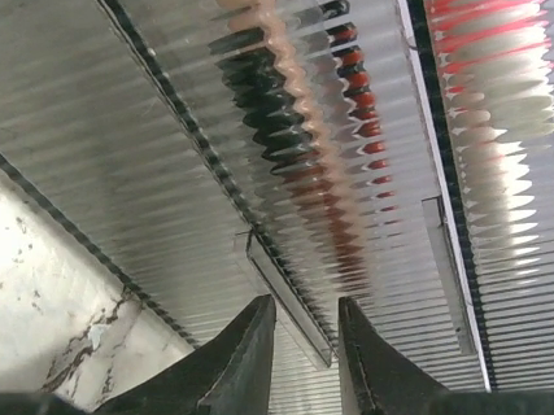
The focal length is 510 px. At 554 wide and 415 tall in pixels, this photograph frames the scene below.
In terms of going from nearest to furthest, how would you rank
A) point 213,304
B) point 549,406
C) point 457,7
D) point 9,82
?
1. point 549,406
2. point 457,7
3. point 9,82
4. point 213,304

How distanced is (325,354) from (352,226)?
0.274 ft

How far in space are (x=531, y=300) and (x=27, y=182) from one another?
143mm

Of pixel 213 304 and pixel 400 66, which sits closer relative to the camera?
pixel 400 66

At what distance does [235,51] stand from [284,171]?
3.2 centimetres

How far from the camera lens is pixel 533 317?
0.145 m

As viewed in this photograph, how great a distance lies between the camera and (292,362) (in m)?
0.206

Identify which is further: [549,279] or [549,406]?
[549,279]

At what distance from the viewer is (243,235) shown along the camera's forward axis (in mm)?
145

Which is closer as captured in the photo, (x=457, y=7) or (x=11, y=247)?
(x=457, y=7)

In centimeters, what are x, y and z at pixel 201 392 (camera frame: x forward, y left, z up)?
(7.8, 1.2, -2.9)

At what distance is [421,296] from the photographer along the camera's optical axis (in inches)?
6.07

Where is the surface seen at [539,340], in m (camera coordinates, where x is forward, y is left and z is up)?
(0.152, -0.084, -0.042)

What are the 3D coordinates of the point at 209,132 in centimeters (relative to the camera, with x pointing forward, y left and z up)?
(12.0, 1.5, 1.7)

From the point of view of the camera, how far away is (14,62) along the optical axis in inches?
4.49

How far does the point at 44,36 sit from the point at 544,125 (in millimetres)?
104

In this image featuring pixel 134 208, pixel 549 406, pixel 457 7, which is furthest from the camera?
pixel 134 208

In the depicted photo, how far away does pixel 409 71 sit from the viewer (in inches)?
3.93

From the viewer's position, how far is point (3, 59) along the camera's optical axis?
0.373 feet

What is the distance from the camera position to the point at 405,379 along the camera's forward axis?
0.080 meters

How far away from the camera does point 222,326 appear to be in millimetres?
186

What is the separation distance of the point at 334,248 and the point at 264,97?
0.167 ft

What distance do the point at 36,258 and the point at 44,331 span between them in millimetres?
20
